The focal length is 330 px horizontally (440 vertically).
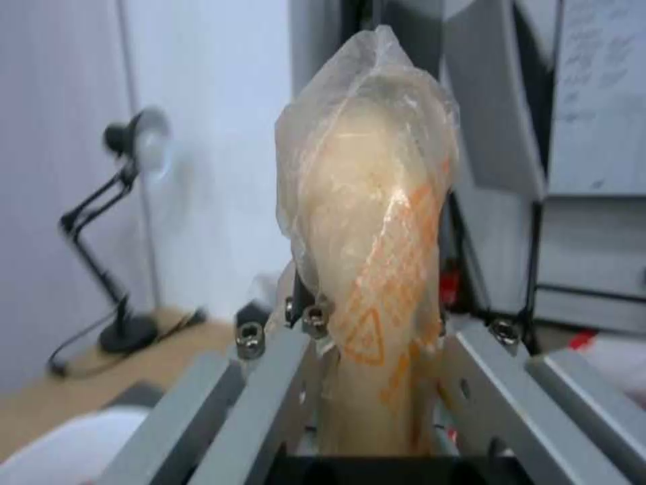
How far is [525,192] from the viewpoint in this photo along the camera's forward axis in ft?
4.972

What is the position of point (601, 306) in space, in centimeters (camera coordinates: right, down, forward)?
(207.3, 35.3, 243.7)

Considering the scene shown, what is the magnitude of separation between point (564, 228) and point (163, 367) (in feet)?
9.080

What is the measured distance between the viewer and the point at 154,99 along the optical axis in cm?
93.6

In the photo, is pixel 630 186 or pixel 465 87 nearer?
pixel 465 87

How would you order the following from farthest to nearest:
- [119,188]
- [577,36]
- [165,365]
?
[577,36]
[119,188]
[165,365]

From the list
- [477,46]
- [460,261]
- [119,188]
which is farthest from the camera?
[460,261]

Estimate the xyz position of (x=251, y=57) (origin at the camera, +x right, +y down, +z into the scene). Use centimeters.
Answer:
(-17.3, -33.3, 78.5)

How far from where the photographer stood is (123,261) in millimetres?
1040

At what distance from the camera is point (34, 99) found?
1.023 meters

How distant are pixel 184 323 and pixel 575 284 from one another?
279.3 centimetres

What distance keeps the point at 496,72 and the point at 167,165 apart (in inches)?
53.02

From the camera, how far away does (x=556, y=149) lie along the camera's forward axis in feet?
7.404

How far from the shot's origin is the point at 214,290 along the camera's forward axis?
0.972 metres

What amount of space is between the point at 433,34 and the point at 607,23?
159.6cm

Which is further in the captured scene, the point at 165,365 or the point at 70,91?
the point at 70,91

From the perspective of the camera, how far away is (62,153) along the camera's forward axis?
106.9 centimetres

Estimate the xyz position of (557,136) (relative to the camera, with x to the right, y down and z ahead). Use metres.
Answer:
(1.609, -0.553, 2.245)

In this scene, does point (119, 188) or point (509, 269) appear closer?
point (119, 188)

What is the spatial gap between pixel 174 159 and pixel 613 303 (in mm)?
2992

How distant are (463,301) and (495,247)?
42.6cm

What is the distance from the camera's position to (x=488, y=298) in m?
2.788

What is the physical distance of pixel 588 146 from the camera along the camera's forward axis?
7.151 feet
